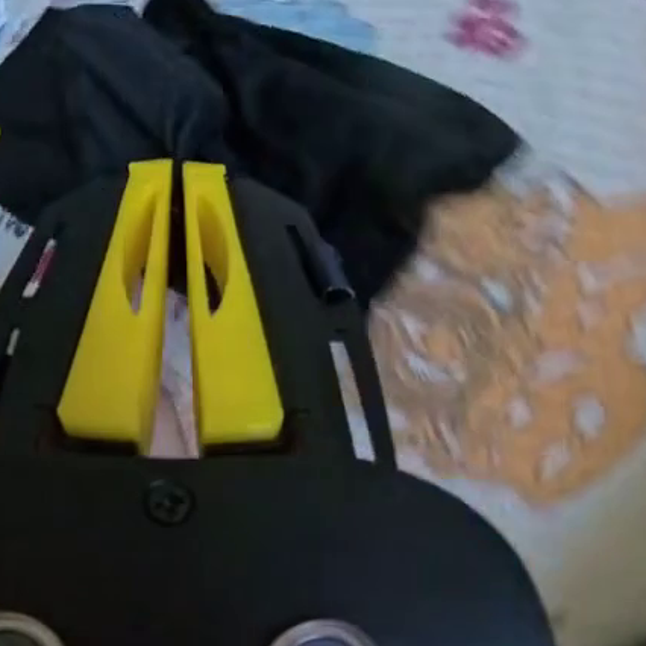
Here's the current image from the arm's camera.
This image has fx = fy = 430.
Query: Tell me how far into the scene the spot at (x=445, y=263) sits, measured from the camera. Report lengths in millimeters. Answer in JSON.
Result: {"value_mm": 217}
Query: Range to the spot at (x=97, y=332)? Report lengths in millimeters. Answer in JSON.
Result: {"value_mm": 68}
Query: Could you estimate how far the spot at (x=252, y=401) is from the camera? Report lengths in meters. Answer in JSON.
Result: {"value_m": 0.070}
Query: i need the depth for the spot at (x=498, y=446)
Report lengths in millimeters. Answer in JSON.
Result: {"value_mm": 209}
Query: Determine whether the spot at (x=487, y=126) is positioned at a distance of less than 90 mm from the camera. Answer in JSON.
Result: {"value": false}
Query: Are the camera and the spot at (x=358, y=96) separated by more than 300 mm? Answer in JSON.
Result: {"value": false}
